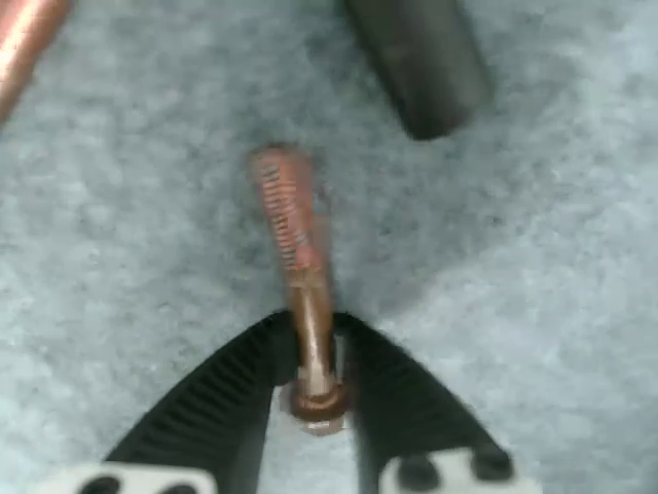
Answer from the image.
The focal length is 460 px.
(1) Tell me if the copper bolt at pixel (293, 241) is farther away than the black sleeve at pixel (416, 63).
A: Yes
B: No
Solution: A
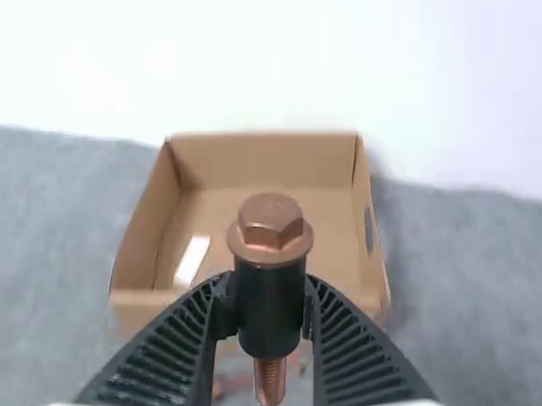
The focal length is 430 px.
(2) Tell me if the copper bolt at pixel (269, 231) is farther away than the box at pixel (265, 160).
A: Yes
B: No
Solution: B
